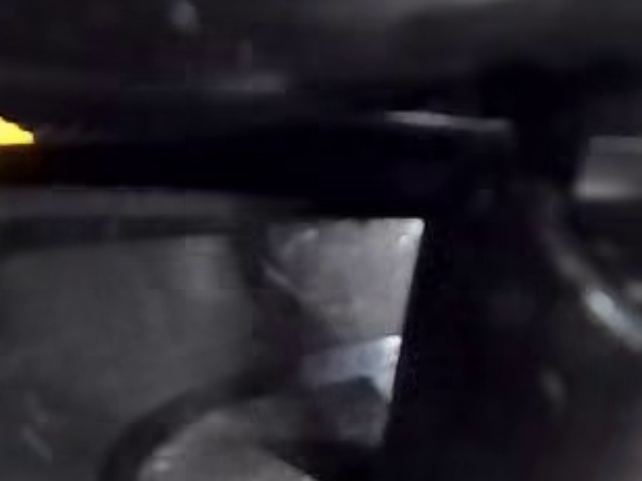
the surface at x=57, y=213 observed depth = 7.2cm.
estimated depth of the surface at x=101, y=140 = 7.1cm.
depth at the surface at x=574, y=188 = 5.6cm.
point-to-point distance the surface at x=101, y=140–the surface at x=503, y=373 = 5.0cm.
